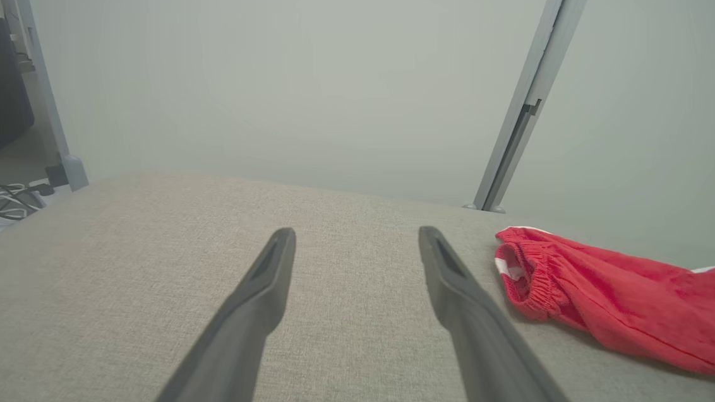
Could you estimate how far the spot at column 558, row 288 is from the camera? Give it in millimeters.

244

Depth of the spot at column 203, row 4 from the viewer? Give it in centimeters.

58.3

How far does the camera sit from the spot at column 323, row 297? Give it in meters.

0.250

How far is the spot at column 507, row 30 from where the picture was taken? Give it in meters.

0.607

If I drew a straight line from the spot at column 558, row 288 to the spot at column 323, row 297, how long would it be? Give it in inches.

7.6

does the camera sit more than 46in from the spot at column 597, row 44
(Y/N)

N

